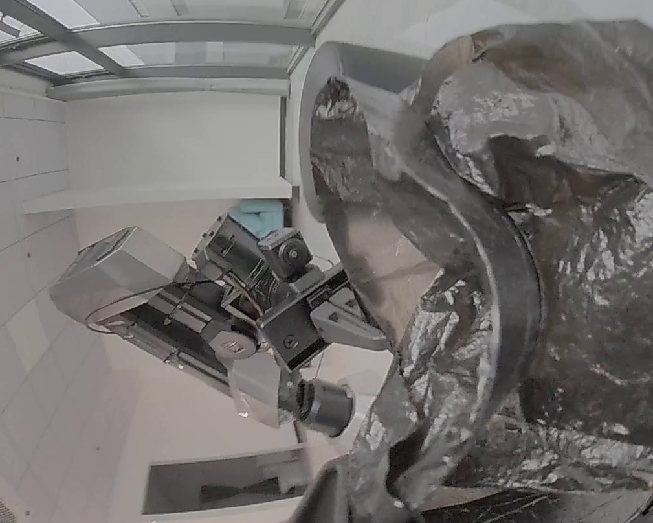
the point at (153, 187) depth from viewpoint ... 3.4 meters.
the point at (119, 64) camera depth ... 2.8 meters.
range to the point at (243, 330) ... 0.4 meters.
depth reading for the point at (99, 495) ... 3.1 meters.
